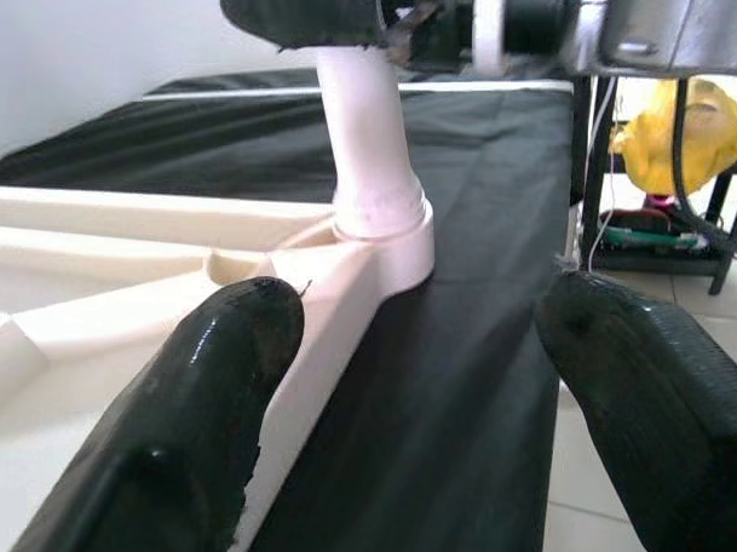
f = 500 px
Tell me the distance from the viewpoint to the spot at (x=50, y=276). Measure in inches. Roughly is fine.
12 in
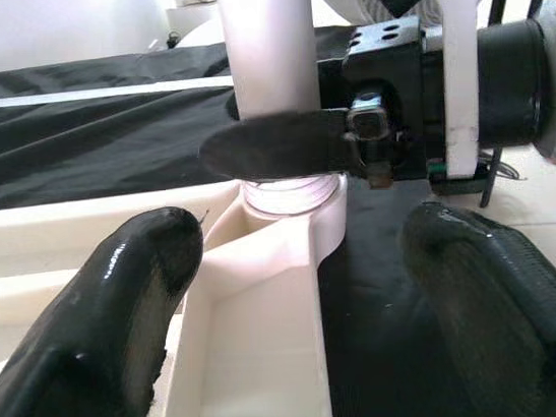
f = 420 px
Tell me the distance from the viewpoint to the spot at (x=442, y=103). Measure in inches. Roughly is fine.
5 in
